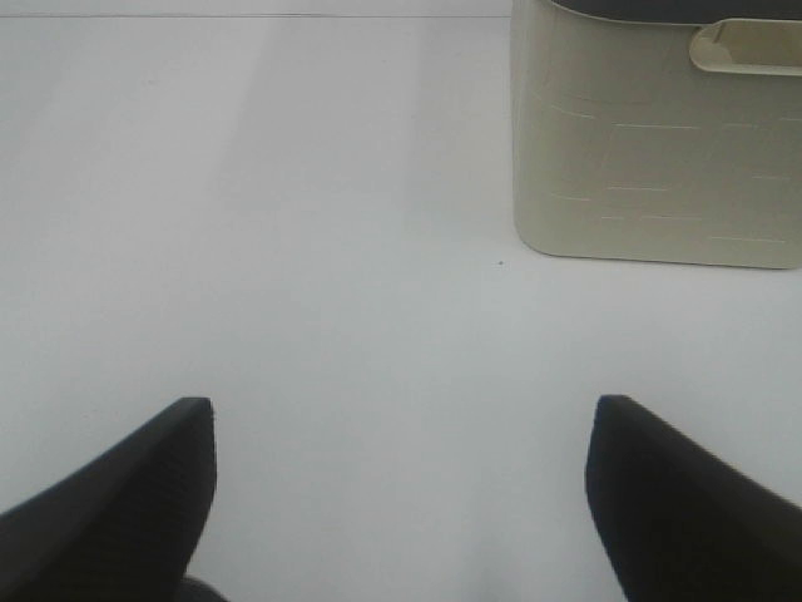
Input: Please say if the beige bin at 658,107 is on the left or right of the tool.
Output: right
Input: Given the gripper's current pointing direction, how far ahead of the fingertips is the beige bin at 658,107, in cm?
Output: 24.9
